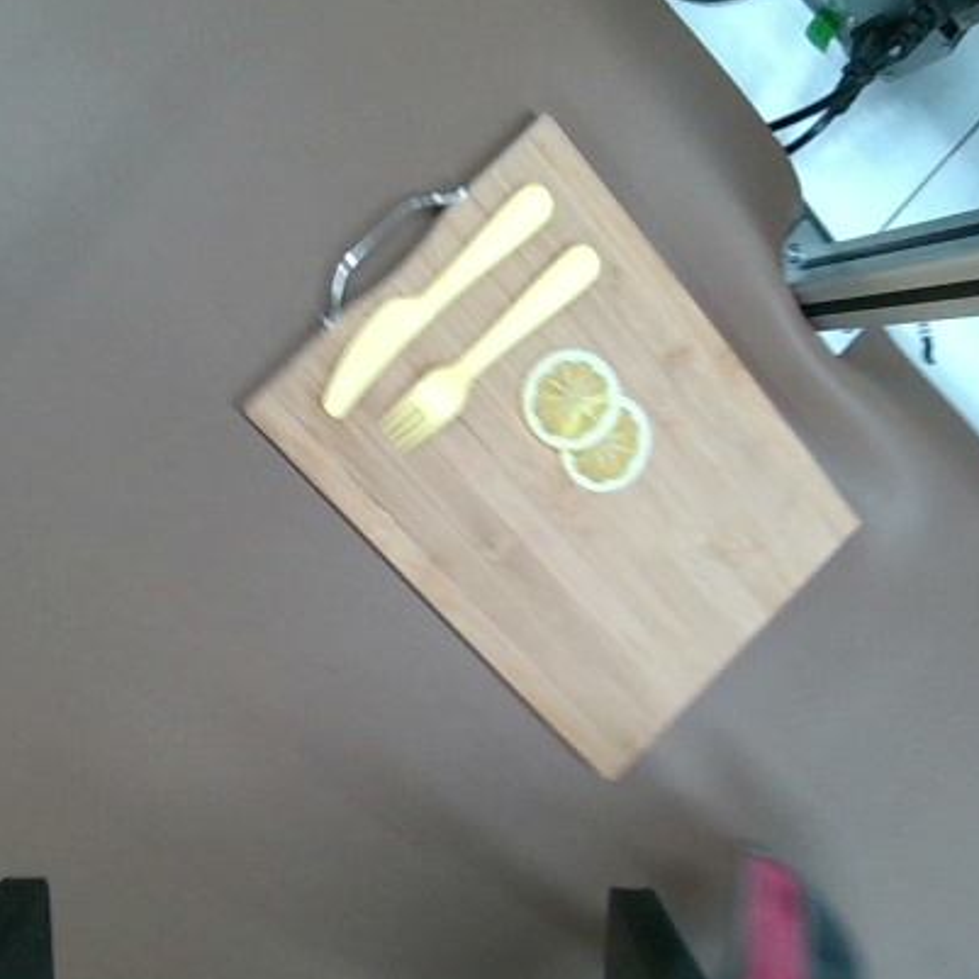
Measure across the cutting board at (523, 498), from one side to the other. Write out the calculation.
True span ≈ 24.3 cm
Opposite edges: (421, 597), (708, 319)
Span in pixels = √((708 − 421)² + (597 − 319)²) = 400 px
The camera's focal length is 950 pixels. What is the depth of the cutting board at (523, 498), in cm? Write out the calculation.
Depth = focal length × true span / span in pixels = 950 × 24.3 / 400 = 57.7 cm
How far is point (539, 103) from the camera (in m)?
0.537
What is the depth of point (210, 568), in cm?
54.0
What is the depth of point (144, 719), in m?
0.546
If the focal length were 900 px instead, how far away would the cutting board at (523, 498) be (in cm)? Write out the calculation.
Depth = focal length × true span / span in pixels = 900 × 24.3 / 400 = 54.7 cm
